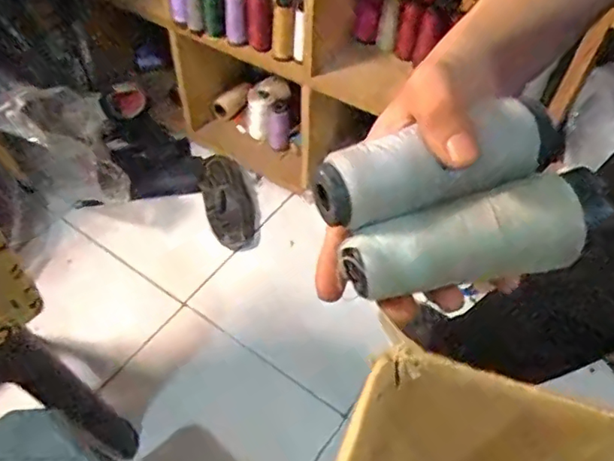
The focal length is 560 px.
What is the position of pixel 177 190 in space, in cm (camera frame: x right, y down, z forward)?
(-32.8, -10.0, 140.6)

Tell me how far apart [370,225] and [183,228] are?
1.233m

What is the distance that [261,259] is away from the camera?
1.255 metres

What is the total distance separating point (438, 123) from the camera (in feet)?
0.833

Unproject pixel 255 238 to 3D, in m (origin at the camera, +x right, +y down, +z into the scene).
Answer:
(-0.120, 0.020, 1.299)

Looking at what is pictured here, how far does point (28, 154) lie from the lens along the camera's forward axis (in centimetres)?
110.3

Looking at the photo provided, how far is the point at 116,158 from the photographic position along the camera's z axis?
1.384 meters

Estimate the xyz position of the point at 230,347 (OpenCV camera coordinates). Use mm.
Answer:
(-154, 234, 1105)

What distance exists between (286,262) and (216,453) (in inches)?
17.98

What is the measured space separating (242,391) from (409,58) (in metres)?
0.751

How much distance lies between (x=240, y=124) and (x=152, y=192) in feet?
0.993

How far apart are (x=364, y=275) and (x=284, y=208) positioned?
3.610 ft

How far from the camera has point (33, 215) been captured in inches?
48.40

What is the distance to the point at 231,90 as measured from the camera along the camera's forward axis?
1481 mm

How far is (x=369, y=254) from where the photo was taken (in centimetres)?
25.9

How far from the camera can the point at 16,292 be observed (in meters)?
0.575

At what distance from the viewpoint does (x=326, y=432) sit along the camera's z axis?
1.015 m

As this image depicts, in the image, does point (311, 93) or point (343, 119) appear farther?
point (343, 119)

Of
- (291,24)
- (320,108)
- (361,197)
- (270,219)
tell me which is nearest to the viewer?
(361,197)

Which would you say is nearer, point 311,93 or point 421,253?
point 421,253

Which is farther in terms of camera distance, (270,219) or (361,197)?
(270,219)

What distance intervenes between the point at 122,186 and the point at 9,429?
2.689 feet

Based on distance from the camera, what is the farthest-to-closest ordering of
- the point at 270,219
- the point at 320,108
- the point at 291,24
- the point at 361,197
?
the point at 270,219
the point at 320,108
the point at 291,24
the point at 361,197
